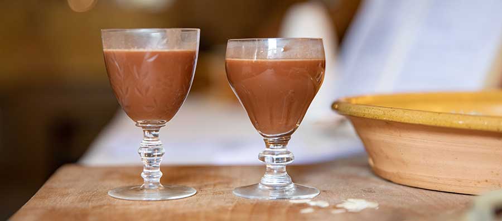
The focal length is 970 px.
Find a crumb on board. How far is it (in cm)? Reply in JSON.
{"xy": [357, 205], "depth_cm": 68.6}
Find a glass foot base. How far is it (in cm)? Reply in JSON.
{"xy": [151, 192], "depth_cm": 71.9}
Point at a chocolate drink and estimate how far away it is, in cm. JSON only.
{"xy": [275, 91], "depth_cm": 69.8}
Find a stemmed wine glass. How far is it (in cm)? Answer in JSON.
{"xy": [151, 94], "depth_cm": 70.8}
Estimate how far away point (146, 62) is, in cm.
69.8
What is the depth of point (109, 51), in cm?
70.4
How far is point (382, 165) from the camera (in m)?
0.763
